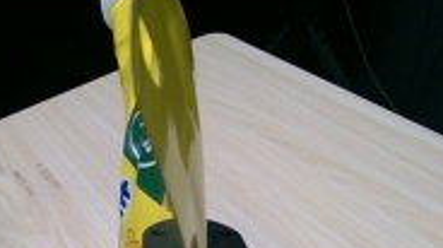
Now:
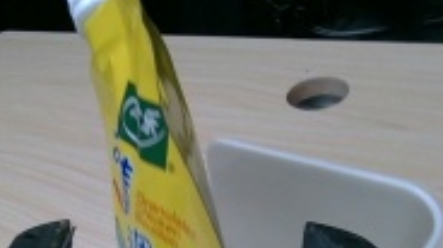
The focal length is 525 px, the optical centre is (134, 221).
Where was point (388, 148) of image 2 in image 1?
out of view
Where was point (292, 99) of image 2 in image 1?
out of view
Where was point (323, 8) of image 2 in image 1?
out of view
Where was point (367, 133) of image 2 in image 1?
out of view
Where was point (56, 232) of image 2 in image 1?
on the gripper
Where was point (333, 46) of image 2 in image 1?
out of view
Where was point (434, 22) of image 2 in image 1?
out of view
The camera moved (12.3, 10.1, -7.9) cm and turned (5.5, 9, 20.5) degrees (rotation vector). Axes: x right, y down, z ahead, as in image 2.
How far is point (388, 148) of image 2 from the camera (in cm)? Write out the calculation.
Match in image 1: out of view, so can't triangulate
Depth ≈ 36.1 cm
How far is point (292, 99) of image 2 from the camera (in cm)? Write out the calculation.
Match in image 1: out of view, so can't triangulate
Depth ≈ 45.0 cm
